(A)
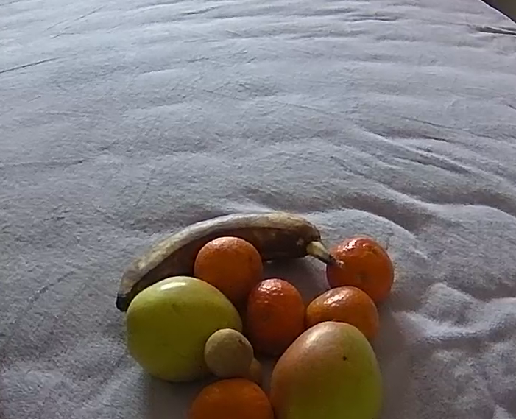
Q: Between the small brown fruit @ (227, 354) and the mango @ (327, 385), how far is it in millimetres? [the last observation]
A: 57 mm
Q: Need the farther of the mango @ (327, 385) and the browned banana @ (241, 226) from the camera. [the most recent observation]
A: the browned banana
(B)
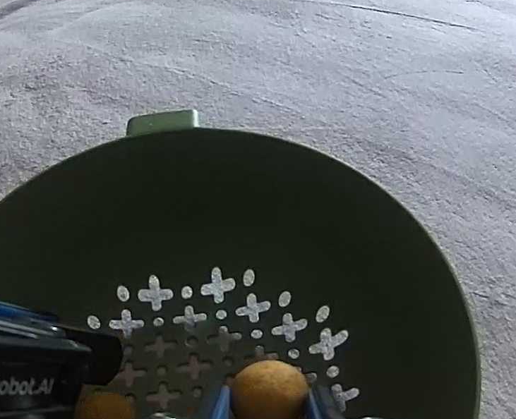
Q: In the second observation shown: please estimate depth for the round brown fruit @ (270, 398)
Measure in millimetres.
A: 143 mm
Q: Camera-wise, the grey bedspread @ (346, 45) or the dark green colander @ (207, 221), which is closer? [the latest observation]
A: the dark green colander
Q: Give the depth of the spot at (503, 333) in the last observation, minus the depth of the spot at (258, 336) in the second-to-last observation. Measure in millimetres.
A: -83 mm
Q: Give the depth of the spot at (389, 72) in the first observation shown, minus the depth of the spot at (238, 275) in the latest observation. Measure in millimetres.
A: 476 mm
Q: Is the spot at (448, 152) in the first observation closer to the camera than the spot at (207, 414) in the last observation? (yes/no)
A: no
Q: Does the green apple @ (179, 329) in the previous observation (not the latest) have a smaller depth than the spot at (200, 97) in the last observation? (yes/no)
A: yes
